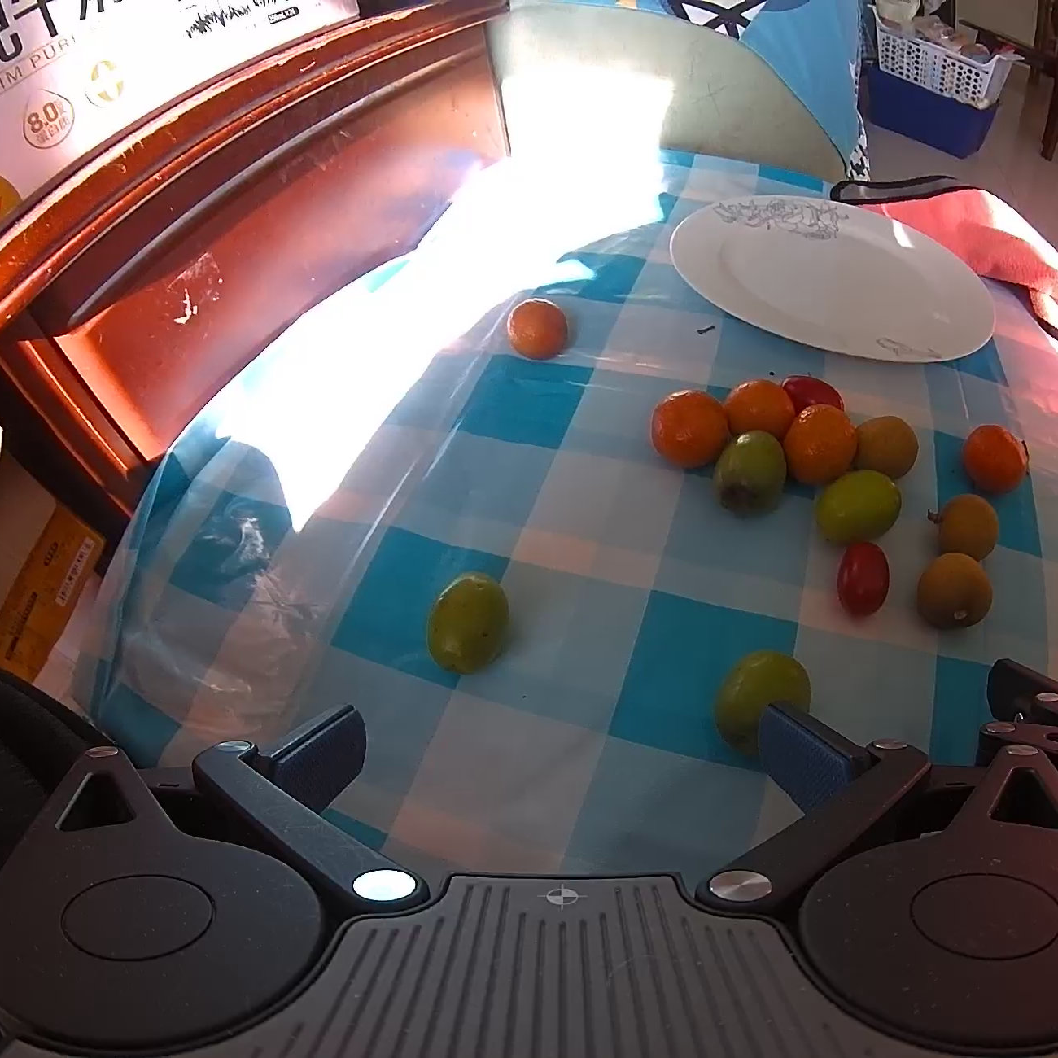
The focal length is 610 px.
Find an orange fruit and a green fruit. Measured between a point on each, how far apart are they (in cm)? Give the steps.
Orange fruit: pixel (687, 427), depth ≈ 23.6 cm
Green fruit: pixel (470, 615), depth ≈ 20.3 cm
Gap in the image plane ≈ 10.8 cm
Depth gap = 23.6 - 20.3 = 3.3 cm
Distance = √(gap in the image plane² + depth gap²) = √(10.8² + 3.3²) = 11.3 cm
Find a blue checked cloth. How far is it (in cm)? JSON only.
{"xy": [384, 453], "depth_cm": 27.9}
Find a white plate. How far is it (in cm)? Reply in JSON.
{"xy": [837, 277], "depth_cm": 31.9}
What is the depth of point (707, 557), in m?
0.229
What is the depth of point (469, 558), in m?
0.241
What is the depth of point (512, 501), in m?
0.254
